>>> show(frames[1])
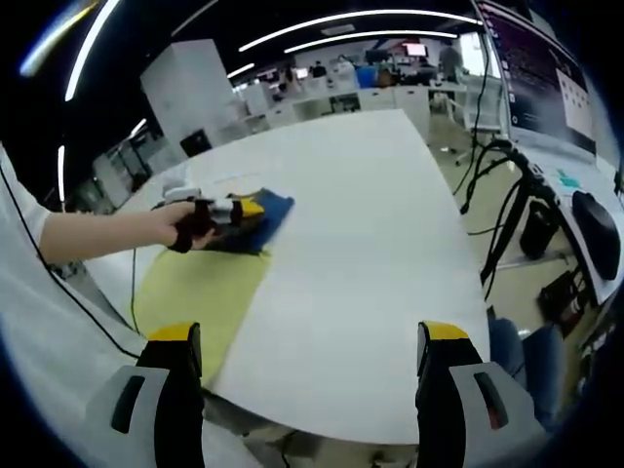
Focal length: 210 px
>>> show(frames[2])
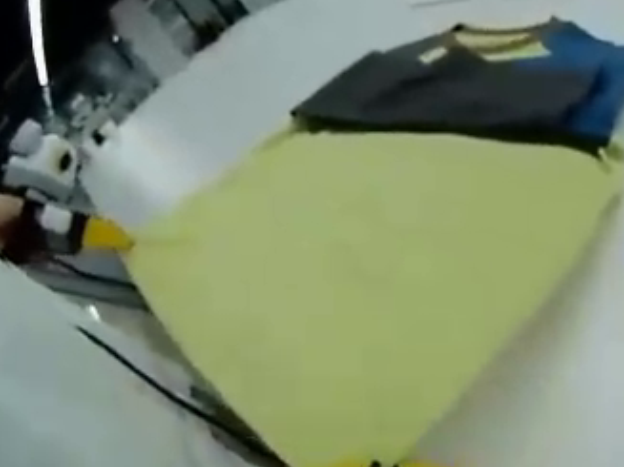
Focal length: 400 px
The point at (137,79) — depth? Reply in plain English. From where the picture was taken, the point at (137,79) is about 5.825m away.
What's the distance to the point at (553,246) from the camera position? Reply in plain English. The depth of the point at (553,246) is 0.178m.
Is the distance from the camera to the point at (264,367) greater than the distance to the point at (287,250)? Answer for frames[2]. no
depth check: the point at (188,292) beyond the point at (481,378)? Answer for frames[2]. yes
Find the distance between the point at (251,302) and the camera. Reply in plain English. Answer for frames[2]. The distance from the camera to the point at (251,302) comes out to 0.237m.
